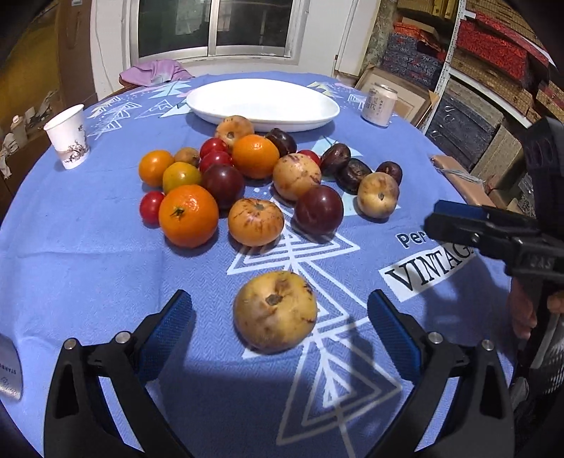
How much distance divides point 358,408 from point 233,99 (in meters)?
0.465

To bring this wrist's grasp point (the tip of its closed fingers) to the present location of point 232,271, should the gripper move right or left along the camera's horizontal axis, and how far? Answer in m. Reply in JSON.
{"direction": "left", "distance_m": 0.033}

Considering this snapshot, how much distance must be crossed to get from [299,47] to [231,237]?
158.8 centimetres

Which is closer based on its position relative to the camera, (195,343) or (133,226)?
(195,343)

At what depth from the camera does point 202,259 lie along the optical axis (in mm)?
153

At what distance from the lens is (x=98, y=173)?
200mm

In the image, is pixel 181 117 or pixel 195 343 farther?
pixel 181 117

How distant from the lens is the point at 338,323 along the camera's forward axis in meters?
0.132

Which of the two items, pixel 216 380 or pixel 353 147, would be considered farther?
pixel 353 147

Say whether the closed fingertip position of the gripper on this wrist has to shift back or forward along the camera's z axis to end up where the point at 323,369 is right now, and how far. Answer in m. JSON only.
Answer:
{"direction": "back", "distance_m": 0.019}

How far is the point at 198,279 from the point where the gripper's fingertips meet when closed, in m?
0.057

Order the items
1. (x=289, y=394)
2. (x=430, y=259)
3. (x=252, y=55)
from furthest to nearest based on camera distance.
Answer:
(x=252, y=55) → (x=430, y=259) → (x=289, y=394)

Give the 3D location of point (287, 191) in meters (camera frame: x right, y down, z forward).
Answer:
(0.007, -0.036, 0.186)

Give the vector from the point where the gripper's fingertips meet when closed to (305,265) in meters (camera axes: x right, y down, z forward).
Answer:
(0.020, -0.010, 0.032)

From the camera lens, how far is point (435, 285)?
15.6cm

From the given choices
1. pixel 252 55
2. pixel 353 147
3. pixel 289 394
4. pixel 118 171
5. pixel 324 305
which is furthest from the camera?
pixel 252 55

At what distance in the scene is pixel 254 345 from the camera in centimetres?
10.5

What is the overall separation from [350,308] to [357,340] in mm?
24

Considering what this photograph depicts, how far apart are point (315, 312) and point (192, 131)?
0.287 m

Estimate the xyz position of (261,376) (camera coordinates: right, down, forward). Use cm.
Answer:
(-1.0, 8.4, 10.6)

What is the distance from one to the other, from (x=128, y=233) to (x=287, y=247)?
138 mm

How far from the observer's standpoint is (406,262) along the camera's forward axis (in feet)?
0.557

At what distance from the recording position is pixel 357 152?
28.9 centimetres

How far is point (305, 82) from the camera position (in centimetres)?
53.0

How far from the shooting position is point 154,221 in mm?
159

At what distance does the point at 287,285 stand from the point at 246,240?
0.177 feet

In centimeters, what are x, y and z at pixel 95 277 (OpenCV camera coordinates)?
(-14.6, 3.6, 12.4)
